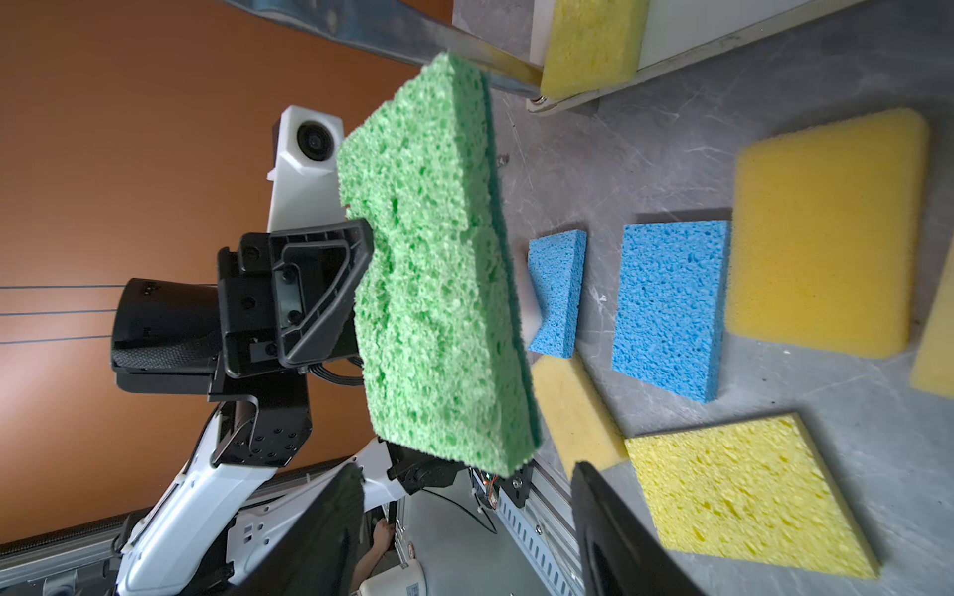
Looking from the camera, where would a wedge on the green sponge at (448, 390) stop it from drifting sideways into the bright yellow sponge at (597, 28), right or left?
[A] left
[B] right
[B]
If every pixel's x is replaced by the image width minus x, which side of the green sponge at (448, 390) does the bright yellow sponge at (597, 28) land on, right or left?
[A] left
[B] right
[A]
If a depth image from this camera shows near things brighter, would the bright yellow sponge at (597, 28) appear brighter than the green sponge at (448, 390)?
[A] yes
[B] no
[B]
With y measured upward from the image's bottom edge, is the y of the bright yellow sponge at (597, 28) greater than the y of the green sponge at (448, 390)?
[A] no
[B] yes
[B]
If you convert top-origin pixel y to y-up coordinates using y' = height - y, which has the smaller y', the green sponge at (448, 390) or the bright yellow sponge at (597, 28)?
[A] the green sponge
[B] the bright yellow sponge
[A]
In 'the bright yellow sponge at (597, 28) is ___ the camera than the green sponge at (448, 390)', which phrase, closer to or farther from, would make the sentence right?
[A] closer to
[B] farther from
[B]
